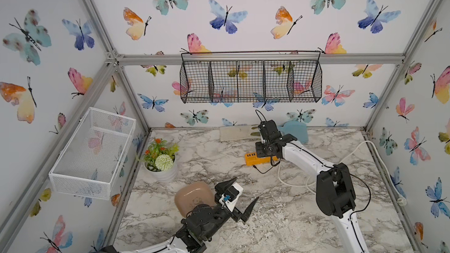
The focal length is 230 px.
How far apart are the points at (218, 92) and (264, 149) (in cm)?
40.9
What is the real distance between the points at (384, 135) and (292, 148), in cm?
67.2
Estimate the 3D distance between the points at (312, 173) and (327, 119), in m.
0.665
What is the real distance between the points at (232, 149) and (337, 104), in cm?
57.1
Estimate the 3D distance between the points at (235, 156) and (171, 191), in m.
0.331
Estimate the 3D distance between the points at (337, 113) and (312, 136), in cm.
16.8
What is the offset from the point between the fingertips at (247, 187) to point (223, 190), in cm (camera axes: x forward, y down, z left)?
-5.2, 0.2, 7.5
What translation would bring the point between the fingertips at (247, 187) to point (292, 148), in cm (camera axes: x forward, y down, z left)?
-2.7, -12.7, -14.1
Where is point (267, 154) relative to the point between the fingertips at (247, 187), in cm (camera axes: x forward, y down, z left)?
14.8, -10.6, -8.1
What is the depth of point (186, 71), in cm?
97.4
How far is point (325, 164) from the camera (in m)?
0.652
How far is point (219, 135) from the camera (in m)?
1.196
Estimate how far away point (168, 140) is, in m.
1.185
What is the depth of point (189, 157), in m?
1.120
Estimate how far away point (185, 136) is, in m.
1.206
